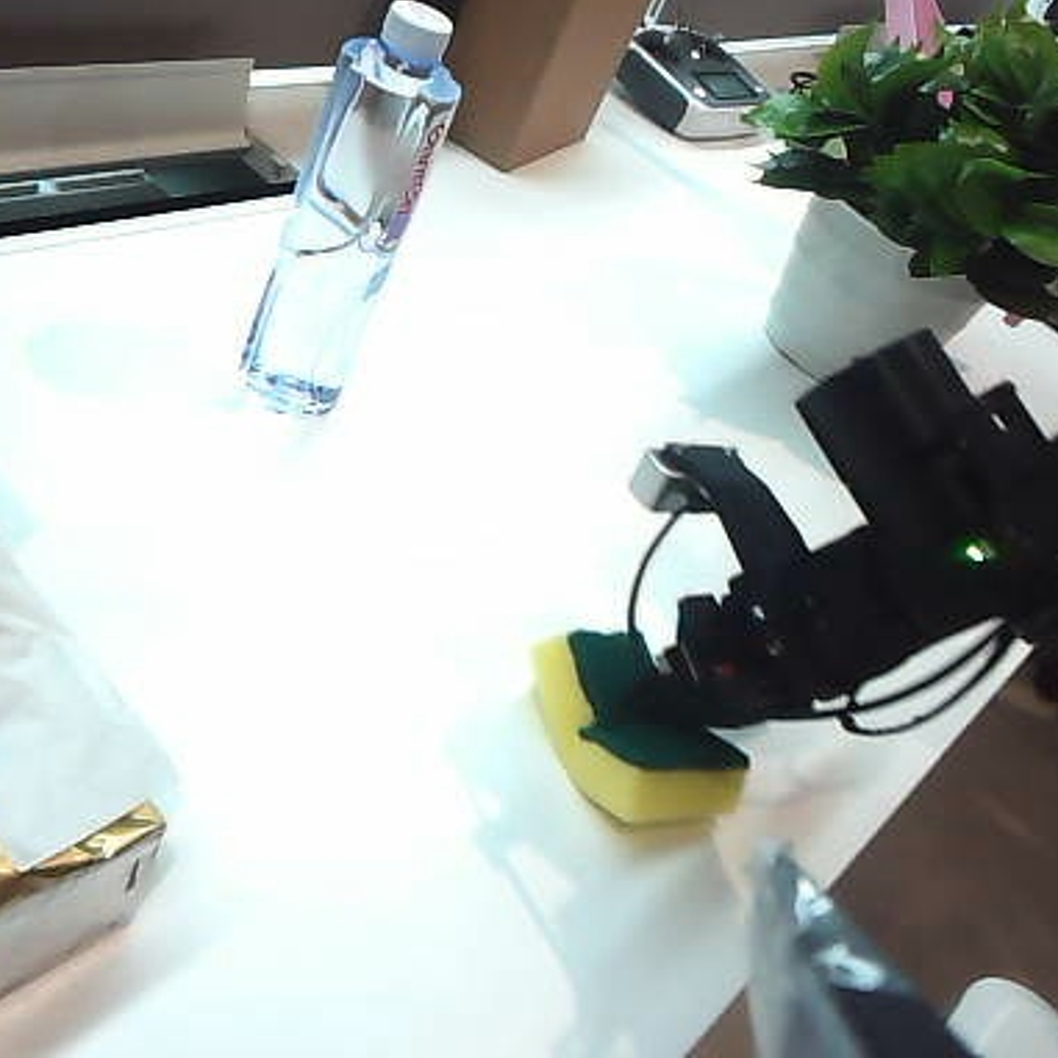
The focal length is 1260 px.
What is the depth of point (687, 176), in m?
1.202
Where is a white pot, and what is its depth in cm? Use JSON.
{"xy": [845, 301], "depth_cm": 91.0}
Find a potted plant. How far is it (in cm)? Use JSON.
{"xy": [970, 168], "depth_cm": 79.5}
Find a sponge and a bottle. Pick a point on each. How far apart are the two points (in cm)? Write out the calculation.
Sponge: at (648, 773), depth ≈ 54.5 cm
Bottle: at (390, 106), depth ≈ 60.0 cm
Gap in the image plane ≈ 32.2 cm
Depth gap = 60.0 - 54.5 = 5.5 cm
Total distance = sqrt(gap in the image plane^2 + depth gap^2) = sqrt(32.2^2 + 5.5^2) = 32.7 cm
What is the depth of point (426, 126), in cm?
61.3
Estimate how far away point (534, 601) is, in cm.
65.6
